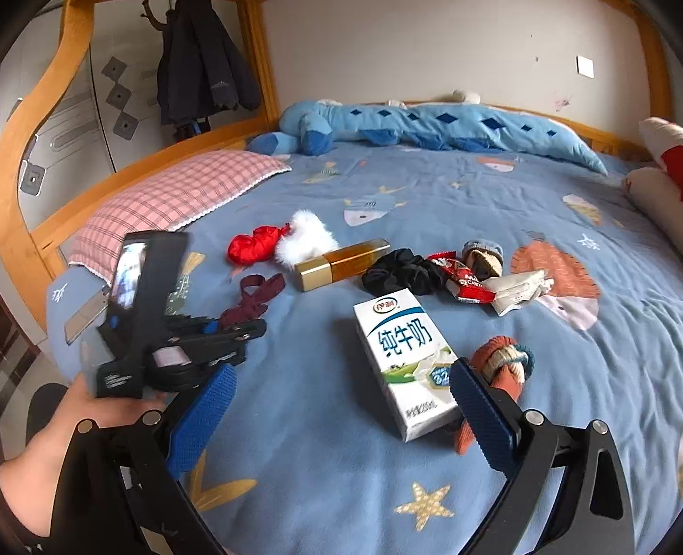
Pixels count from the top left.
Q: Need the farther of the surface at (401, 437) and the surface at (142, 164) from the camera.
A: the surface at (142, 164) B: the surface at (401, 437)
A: A
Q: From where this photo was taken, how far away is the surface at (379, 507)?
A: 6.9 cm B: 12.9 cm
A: B
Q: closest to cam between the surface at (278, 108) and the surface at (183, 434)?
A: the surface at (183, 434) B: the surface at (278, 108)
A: A
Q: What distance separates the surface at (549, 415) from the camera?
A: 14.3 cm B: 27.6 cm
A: A
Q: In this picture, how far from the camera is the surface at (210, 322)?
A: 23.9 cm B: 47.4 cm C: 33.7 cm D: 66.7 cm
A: A
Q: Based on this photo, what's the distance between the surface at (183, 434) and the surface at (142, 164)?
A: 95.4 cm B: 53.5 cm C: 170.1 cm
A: A
